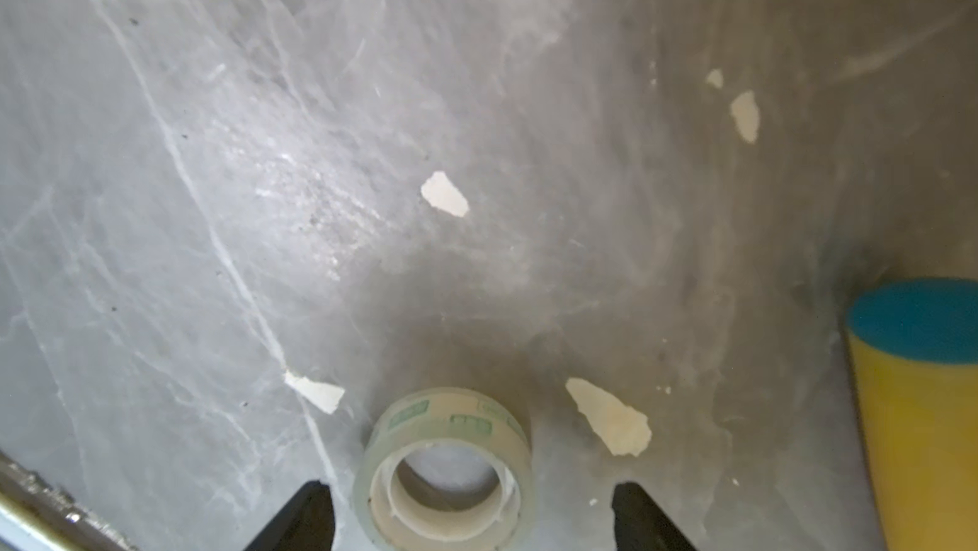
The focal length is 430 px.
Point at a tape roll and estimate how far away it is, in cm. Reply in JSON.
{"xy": [436, 539], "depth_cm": 10.6}
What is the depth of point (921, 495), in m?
0.084
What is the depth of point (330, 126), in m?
0.085
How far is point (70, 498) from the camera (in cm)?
11.6
